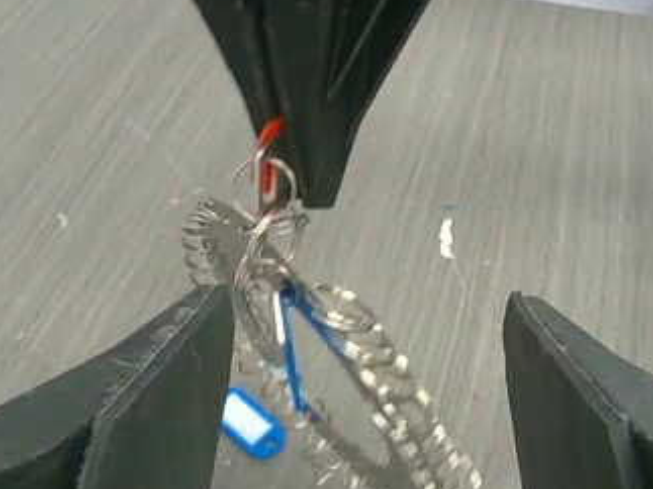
Question: What's the approach-axis offset to the blue-tagged key at pixel <251, 427> from the fingertips?
A: 93 mm
B: 152 mm
C: 406 mm
D: 249 mm
Answer: A

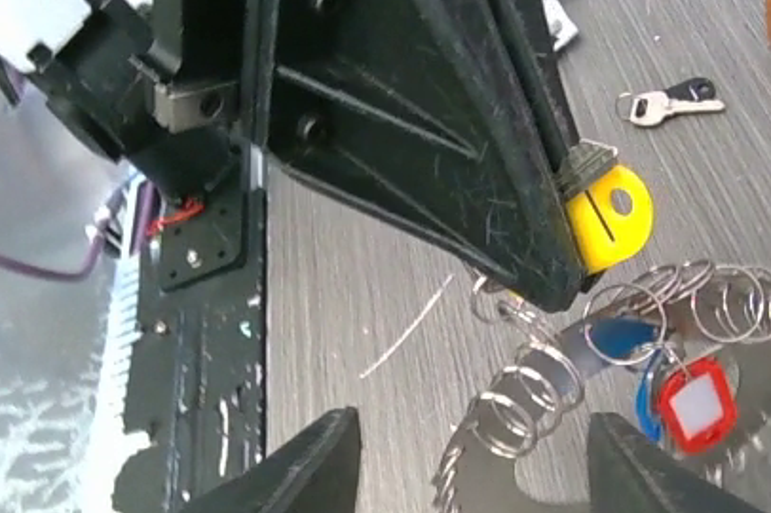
Question: What's the approach-axis offset to the yellow tag at pixel <610, 213> from the fingertips?
A: 35 mm
B: 5 mm
C: 9 mm
D: 18 mm
Answer: A

